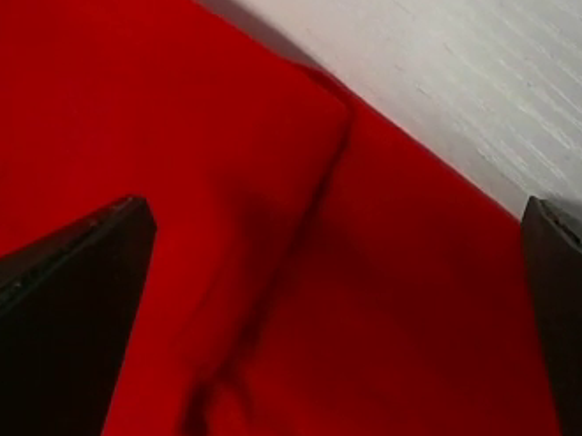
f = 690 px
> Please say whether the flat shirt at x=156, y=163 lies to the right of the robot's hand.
no
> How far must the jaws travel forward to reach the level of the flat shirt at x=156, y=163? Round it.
0.04 m
